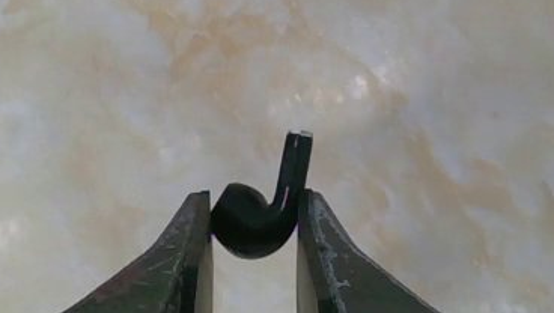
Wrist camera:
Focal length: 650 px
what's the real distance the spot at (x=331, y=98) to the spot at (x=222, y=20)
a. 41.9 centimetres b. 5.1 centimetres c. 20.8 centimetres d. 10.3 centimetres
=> b
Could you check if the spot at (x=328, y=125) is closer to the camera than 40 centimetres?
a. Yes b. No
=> a
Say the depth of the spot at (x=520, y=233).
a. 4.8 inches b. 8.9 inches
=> b
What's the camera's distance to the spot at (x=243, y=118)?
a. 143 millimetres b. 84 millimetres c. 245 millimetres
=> c
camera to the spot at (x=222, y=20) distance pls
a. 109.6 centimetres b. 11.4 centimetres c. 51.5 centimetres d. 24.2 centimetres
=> d
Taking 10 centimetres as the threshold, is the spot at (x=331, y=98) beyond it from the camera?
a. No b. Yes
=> b
